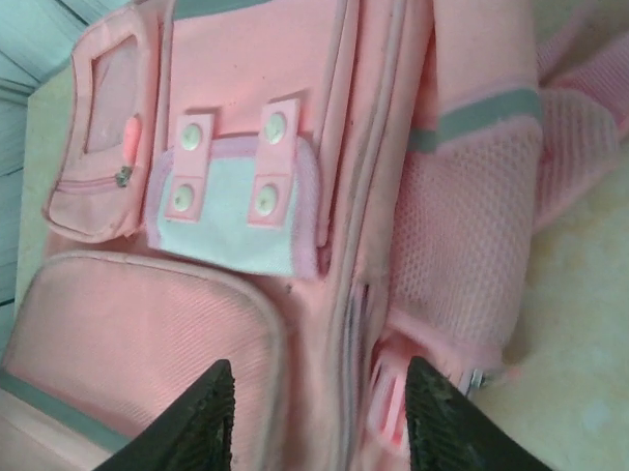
**How far is the surface at [374, 87] located from the surface at [592, 27] (m)? Just the number.**
0.096

**Depth of the surface at [609, 248] from the viewer (m)? Just the number.**
0.153

**Work out how far the surface at [180, 410] is from the surface at [561, 201]. Answer in m. Just the number.**
0.151

**need distance the surface at [540, 357] to the surface at [369, 287]
Answer in m. Just the number.**
0.083

**Given 0.4 metres, is the surface at [540, 357] nearer the camera than that?**
yes

**The surface at [180, 410] — depth (m)? Just the number.**
0.072

**From where this photo was taken, how far away is the surface at [592, 27] (m)? Just the number.**
0.160

**Along the viewing direction, how far away is the surface at [369, 287] (m)? Just the number.**
0.150

